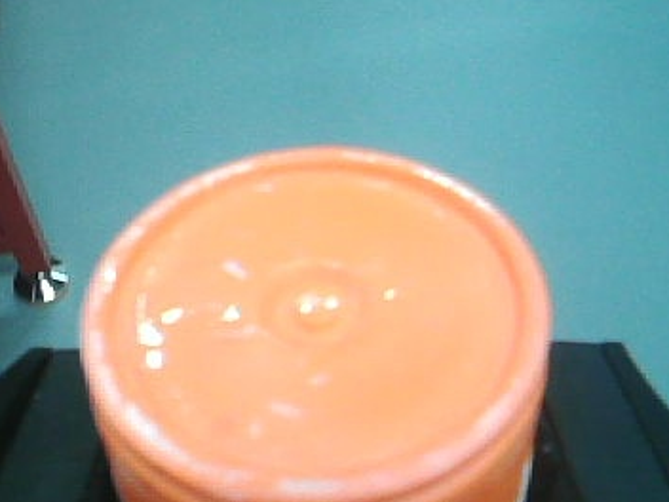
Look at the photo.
Which has the lower depth value, the surface at <654, 162> or the surface at <52, 489>? Tell me briefly.
The surface at <52, 489> is closest.
Which has the lower depth value, the surface at <341, 135> or the orange cylinder @ <318, 335>? Tell me briefly.
The orange cylinder @ <318, 335> is closest.
Which has the lower depth value, the surface at <420, 324> or the surface at <105, 52>? Tell me briefly.
The surface at <420, 324> is closest.
Which has the lower depth value, the surface at <206, 221> or the surface at <40, 251>? Tell me briefly.
The surface at <206, 221> is closest.
How far is the orange cylinder @ <318, 335> away from the surface at <105, 52>? Tell me briefly.
Close to 161.4 cm.
If you measured straight from the surface at <420, 324> to the surface at <654, 162> with a ruler, what would you get? Tell me briefly.
I get 151.4 cm.
Please estimate how far the surface at <206, 221> lies from the surface at <40, 251>. Tell me briefly.
Approximately 122.1 cm.
